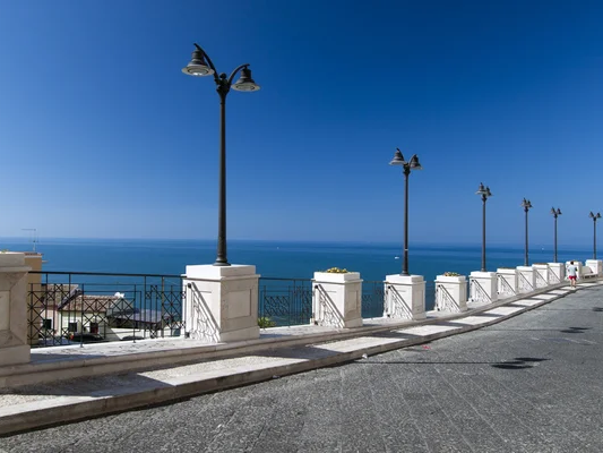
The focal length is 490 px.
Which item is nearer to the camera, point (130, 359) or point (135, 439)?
point (135, 439)

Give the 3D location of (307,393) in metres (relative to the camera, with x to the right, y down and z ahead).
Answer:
(0.08, 2.32, 6.79)

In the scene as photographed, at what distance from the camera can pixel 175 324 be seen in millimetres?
9562

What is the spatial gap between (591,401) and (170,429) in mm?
5534

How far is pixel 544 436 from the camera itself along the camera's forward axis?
5.32 metres

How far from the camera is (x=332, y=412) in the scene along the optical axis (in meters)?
5.94

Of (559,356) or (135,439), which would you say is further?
(559,356)

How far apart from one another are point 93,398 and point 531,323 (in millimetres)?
14053

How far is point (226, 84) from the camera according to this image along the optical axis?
31.1 feet

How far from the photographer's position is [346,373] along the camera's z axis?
8095 millimetres

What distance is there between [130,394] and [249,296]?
3.36 meters

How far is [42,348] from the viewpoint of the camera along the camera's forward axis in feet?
24.1

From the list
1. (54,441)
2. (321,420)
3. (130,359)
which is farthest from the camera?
(130,359)

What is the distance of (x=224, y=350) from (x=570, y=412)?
5.15 meters

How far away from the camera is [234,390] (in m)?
6.86

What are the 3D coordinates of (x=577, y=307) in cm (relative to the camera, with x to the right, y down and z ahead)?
(1158, 340, 2068)

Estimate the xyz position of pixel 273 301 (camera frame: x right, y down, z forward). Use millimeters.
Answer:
(-722, 1921, 12452)

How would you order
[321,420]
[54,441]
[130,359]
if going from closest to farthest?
[54,441]
[321,420]
[130,359]

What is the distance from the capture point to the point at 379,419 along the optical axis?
5703mm

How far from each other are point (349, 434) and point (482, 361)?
5.02m

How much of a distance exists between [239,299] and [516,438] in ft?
16.5

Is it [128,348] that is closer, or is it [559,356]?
[128,348]

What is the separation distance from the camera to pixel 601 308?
2006 cm
